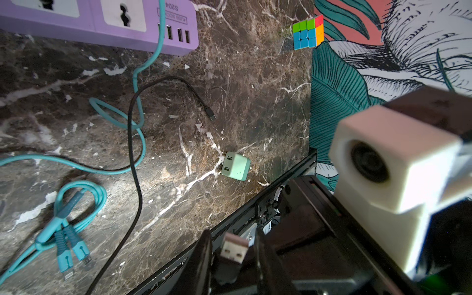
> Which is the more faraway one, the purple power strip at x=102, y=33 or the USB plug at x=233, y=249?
In terms of distance to the camera, between the purple power strip at x=102, y=33 and the USB plug at x=233, y=249 the larger belongs to the purple power strip.
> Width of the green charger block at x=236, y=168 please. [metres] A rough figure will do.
The real-world width of the green charger block at x=236, y=168 is close to 0.05m.
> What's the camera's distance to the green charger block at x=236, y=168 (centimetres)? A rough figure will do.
The depth of the green charger block at x=236, y=168 is 28cm.
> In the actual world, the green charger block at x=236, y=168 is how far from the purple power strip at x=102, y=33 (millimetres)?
Measured in 3D, the distance from the green charger block at x=236, y=168 to the purple power strip at x=102, y=33 is 226mm.
